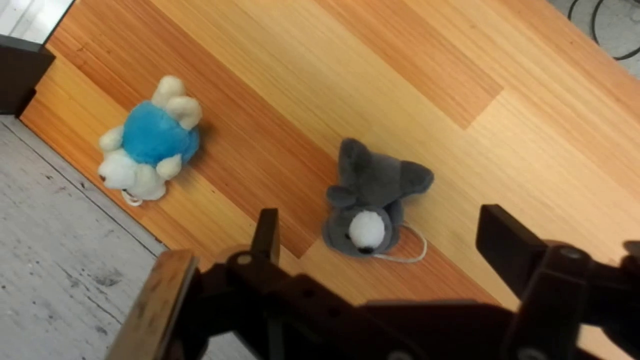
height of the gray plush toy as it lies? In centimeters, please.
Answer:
4.0 cm
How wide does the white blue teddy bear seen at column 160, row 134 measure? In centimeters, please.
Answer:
3.9 cm
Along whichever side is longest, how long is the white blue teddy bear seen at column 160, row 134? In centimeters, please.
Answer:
6.6 cm
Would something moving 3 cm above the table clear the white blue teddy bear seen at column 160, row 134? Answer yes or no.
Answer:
no
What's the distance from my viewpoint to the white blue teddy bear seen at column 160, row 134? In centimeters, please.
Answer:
19.5 cm
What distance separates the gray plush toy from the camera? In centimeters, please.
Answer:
18.6 cm
